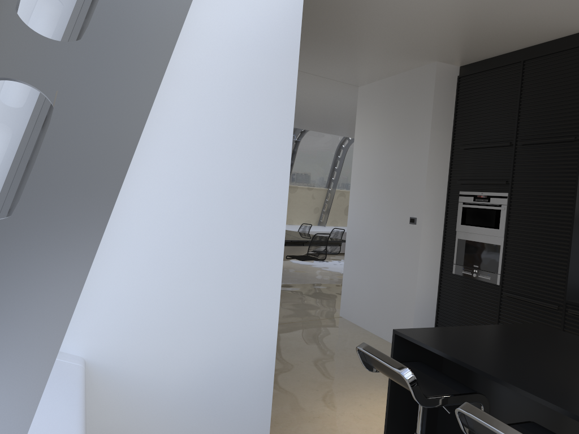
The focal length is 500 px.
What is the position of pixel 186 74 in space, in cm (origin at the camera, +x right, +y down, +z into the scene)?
(-51, -71, 249)

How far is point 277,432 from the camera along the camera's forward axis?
3.15 meters

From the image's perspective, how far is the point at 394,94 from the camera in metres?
5.54

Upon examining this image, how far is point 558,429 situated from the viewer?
6.61ft

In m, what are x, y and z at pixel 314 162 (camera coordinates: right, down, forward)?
(0.64, -1.38, 12.69)

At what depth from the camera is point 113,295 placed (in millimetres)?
2431

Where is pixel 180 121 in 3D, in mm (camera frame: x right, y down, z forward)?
(-541, -474, 2492)

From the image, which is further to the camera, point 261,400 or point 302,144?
point 302,144

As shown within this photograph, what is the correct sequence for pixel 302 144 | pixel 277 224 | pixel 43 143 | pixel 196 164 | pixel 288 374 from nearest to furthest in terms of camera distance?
pixel 43 143, pixel 196 164, pixel 277 224, pixel 288 374, pixel 302 144

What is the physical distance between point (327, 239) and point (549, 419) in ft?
20.3

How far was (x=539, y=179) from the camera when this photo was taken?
161 inches

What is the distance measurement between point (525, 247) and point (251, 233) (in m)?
2.64

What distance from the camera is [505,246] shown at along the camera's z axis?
4.36m

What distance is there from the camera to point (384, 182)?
5.62 metres

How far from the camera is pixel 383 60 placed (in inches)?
197

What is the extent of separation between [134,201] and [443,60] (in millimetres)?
3588

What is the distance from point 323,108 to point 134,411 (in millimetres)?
6263

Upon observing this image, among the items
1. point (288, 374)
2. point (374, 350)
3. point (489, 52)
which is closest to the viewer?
point (374, 350)

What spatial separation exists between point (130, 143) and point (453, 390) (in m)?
1.76

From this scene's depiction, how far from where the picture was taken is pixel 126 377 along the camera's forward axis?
2.48 metres

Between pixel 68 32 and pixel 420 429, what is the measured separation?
2240 mm

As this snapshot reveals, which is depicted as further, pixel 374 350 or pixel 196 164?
pixel 196 164

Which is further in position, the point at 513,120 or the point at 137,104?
the point at 513,120
